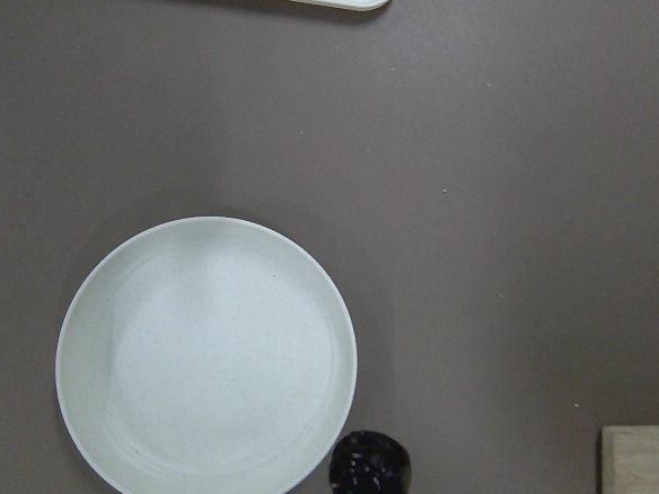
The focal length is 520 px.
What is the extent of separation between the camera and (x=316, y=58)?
406mm

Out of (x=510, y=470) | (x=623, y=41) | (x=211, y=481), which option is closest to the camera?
(x=211, y=481)

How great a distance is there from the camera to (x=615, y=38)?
0.430 m

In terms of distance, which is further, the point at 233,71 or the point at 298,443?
the point at 233,71

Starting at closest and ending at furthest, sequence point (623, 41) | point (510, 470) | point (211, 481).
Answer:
point (211, 481) → point (510, 470) → point (623, 41)

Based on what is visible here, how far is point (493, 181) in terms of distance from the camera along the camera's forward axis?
0.410m

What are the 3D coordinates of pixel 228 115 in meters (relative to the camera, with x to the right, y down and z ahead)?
(-0.077, -0.100, 0.396)

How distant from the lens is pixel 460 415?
15.43 inches

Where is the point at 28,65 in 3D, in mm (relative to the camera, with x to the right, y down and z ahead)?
(-222, -134, 385)

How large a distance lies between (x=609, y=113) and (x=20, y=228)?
0.463 meters

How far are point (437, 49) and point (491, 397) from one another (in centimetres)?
27.6

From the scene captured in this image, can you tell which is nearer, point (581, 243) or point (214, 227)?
point (214, 227)

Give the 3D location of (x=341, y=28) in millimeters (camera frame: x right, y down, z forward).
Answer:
(9, -172, 409)

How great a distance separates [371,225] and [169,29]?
214 millimetres

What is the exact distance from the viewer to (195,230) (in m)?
0.366

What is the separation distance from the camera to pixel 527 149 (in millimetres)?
415

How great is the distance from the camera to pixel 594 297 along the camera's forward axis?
410 millimetres

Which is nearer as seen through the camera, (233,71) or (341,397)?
(341,397)

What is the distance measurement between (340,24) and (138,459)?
1.161 ft

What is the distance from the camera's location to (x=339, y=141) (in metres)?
0.402

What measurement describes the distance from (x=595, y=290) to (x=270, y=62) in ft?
1.019

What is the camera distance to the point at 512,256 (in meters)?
0.406

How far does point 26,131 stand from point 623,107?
1.527ft
